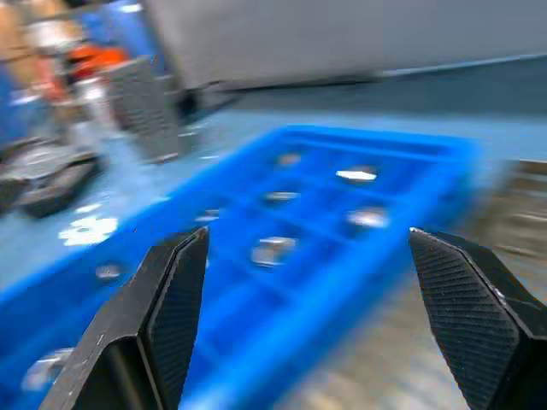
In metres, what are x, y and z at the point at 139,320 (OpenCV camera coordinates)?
(-0.023, 0.020, 0.060)

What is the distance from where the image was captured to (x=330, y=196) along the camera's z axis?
0.301 metres

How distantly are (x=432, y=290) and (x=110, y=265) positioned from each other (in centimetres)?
27.7

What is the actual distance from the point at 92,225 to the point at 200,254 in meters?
0.439

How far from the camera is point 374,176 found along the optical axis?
0.297 metres

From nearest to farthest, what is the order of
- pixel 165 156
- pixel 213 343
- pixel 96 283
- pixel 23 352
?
pixel 213 343 < pixel 23 352 < pixel 96 283 < pixel 165 156

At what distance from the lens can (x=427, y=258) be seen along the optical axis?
9.5 centimetres

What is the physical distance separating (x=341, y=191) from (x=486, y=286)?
0.227 metres

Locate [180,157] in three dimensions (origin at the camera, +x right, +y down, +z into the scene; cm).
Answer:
(-15.9, -9.1, 61.6)

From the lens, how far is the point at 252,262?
0.255 meters

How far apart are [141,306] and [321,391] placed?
13.6 cm

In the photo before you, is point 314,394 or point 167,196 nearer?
point 314,394

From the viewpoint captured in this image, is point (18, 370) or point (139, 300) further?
point (18, 370)

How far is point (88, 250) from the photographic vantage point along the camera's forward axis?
0.292m

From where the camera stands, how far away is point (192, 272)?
8.7 centimetres

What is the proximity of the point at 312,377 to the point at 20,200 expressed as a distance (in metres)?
0.608

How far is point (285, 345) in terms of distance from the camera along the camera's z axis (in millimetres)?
151

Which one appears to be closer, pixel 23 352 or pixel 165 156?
pixel 23 352

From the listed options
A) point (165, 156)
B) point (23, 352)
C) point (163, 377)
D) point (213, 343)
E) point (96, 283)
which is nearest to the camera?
point (163, 377)

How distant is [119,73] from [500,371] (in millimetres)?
621

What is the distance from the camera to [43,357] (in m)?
0.231

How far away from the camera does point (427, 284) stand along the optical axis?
95 millimetres

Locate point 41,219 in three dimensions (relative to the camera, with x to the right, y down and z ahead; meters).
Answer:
(-0.373, 0.018, 0.554)
